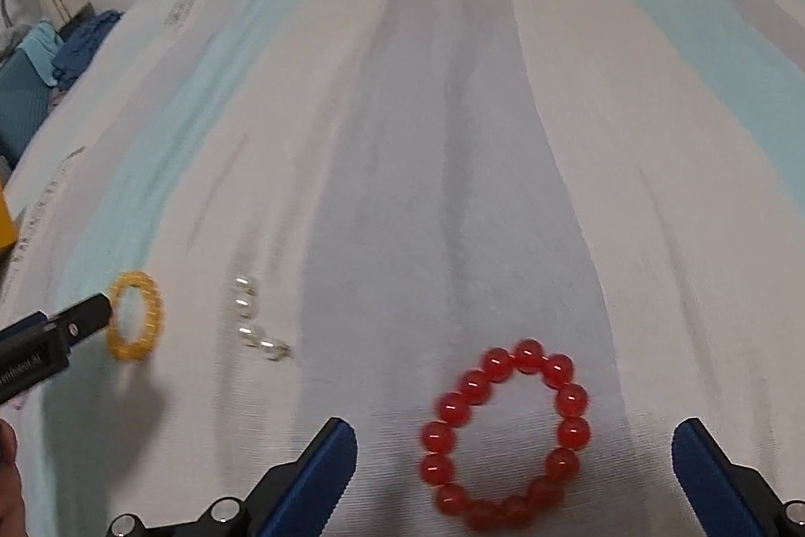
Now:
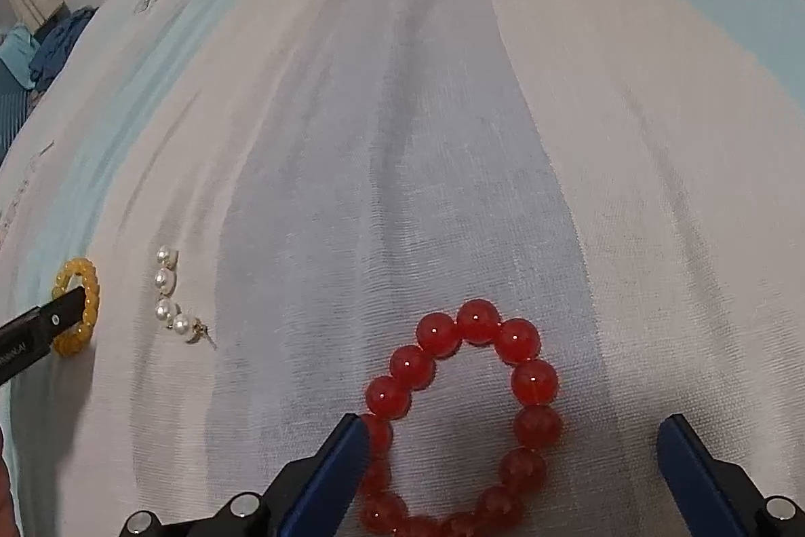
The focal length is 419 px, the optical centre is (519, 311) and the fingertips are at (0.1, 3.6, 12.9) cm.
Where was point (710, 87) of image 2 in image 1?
[709, 165]
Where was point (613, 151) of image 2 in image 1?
[630, 222]
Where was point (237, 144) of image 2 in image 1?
[303, 187]
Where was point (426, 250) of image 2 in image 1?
[485, 297]
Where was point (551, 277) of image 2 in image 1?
[582, 323]
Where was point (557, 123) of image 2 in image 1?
[586, 197]
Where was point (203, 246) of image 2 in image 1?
[281, 278]
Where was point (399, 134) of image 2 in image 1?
[458, 199]
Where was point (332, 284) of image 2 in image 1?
[406, 318]
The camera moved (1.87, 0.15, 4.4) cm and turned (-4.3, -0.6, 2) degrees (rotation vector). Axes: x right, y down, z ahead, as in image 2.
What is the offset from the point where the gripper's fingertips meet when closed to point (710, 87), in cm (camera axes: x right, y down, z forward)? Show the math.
In image 1: (709, 165)
Lens distortion: too large to triangulate
Estimated depth ~ 17.3 cm
Right of the camera ~ 9.6 cm
Down from the camera ~ -11.3 cm
From the fingertips = (right, down, depth) - fingertips = (9.6, -11.3, 17.3) - (0.1, 3.6, 12.9) = (9.5, -14.9, 4.4) cm
Between the fingers? no
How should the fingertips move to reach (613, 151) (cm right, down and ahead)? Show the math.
In image 1: (630, 222)
Lens distortion: too large to triangulate
Estimated depth ~ 15.6 cm
Right of the camera ~ 3.8 cm
Down from the camera ~ -6.4 cm
From the fingertips = (right, down, depth) - fingertips = (3.8, -6.4, 15.6) - (0.1, 3.6, 12.9) = (3.7, -10.0, 2.7) cm
Between the fingers? no
